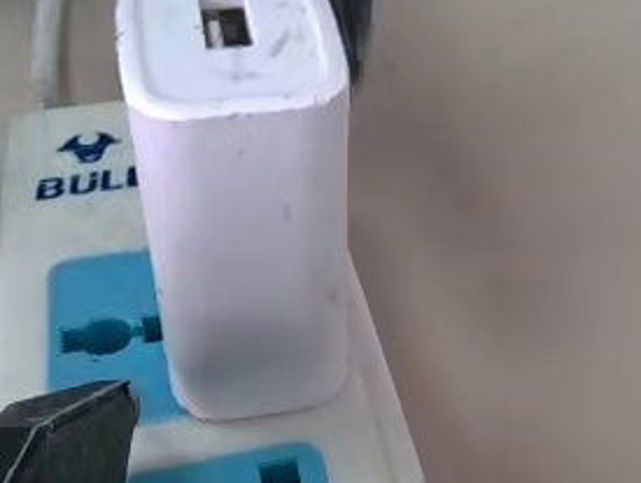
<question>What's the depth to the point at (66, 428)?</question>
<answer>approximately 8.3 cm</answer>
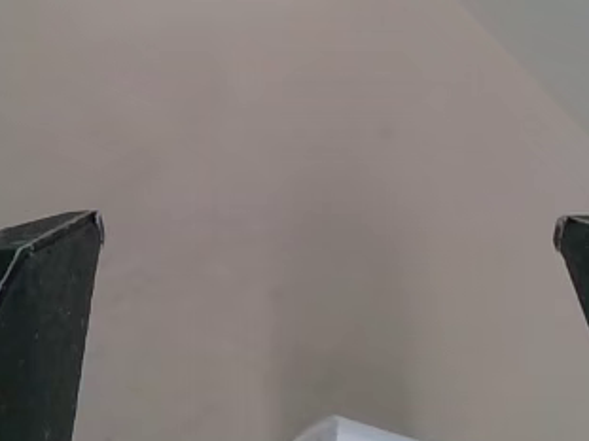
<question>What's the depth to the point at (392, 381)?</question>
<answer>approximately 26.2 cm</answer>
